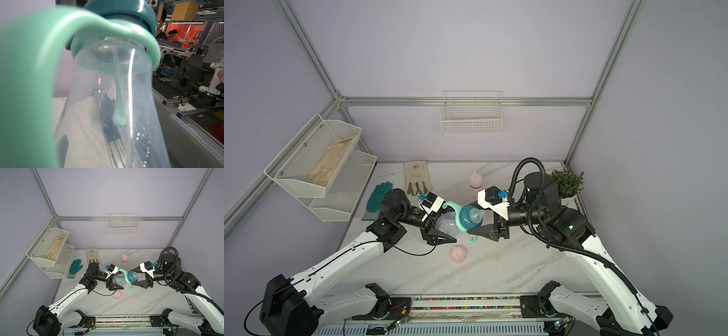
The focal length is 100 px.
<question>For this image, determine the depth of pixel x=42, y=50. In millimetres, please. A rough figure will do. Number only.</question>
<answer>50</answer>
<question>How far into the scene is pixel x=179, y=129, counting from the camera (millimetres)? A rough figure will do. Number only.</question>
<answer>588</answer>
<question>Which is more close to camera, pixel x=104, y=139 or pixel x=119, y=157?</question>
<answer>pixel x=104, y=139</answer>
<question>From the camera, how far is pixel x=44, y=62 (millimetres)? A rough figure will do. Number only.</question>
<answer>51</answer>
<question>Where along the depth axis is pixel x=195, y=111, counting from the camera (millimetres)? A rough figure will do. Number only.</question>
<answer>704</answer>
